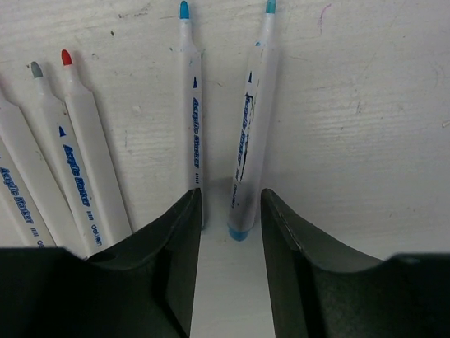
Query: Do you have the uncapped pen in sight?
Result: Yes
